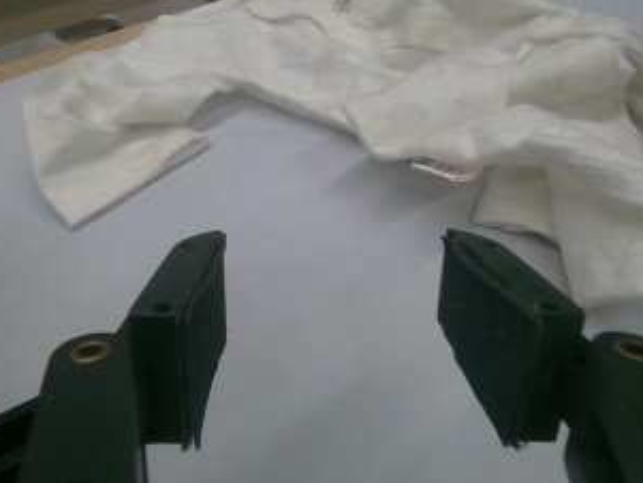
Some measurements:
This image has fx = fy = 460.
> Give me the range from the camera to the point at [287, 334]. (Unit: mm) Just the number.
166
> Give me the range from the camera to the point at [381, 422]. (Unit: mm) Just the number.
144
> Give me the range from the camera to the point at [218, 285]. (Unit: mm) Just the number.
90
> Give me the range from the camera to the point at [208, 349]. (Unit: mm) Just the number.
82
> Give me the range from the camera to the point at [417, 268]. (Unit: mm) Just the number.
186
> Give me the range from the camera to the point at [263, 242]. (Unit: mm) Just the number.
198
